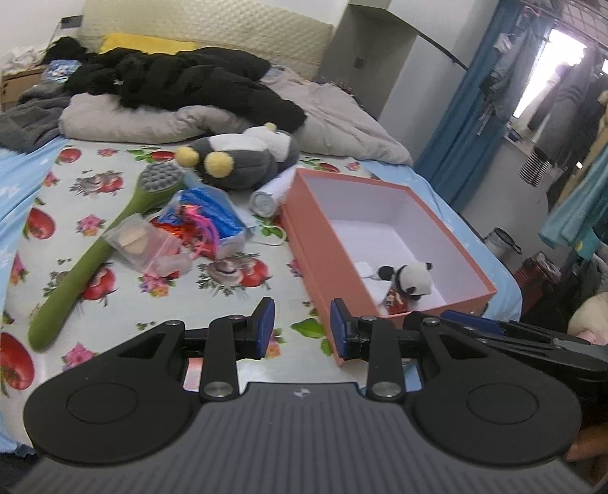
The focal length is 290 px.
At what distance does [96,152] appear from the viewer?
0.533 m

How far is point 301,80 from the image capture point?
127.2 cm

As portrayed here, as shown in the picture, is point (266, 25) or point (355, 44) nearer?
point (266, 25)

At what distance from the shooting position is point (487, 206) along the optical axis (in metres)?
2.141

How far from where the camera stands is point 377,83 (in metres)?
1.990

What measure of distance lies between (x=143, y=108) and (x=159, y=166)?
1.054 feet

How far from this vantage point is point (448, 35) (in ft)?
5.189

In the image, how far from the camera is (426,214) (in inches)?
23.85

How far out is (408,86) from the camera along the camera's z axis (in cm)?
187.8

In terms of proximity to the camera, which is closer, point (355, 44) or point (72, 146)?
point (72, 146)

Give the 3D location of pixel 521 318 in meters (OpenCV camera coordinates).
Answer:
(1.433, 0.521, 1.401)

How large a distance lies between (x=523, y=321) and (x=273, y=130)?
1.843m

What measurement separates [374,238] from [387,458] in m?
0.629

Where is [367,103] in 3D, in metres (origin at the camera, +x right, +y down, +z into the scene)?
(0.530, -1.114, 2.112)

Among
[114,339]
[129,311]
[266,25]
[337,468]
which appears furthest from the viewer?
[266,25]

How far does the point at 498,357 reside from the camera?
0.203 ft

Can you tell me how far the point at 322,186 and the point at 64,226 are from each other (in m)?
0.511

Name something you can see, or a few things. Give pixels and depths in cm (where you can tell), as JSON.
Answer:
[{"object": "green massage brush", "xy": [99, 243], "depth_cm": 35.5}, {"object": "pink box", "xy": [315, 243], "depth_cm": 45.1}, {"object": "large grey penguin plush", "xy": [243, 160], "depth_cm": 53.4}, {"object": "white tube", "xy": [266, 194], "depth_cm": 55.4}, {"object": "clear pouch", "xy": [144, 243]}, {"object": "black jacket", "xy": [182, 80], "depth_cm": 67.5}]
